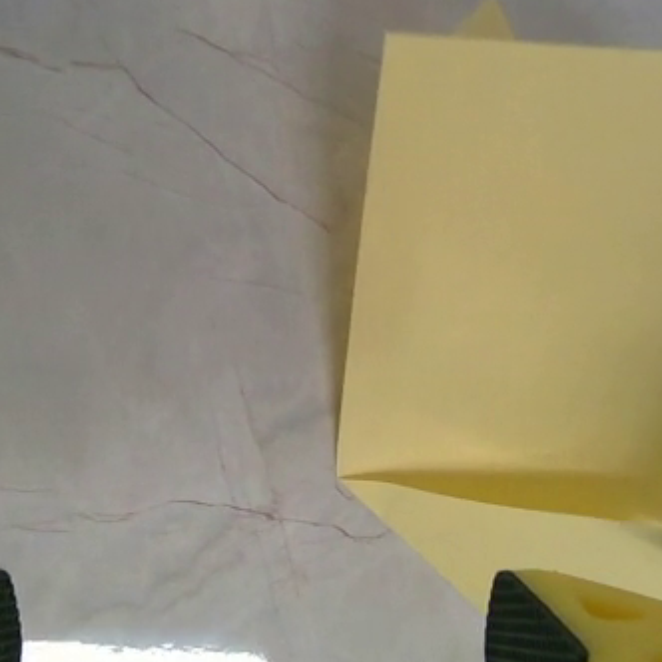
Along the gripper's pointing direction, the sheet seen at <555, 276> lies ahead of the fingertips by 97 mm.
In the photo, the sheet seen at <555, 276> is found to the right of the gripper.
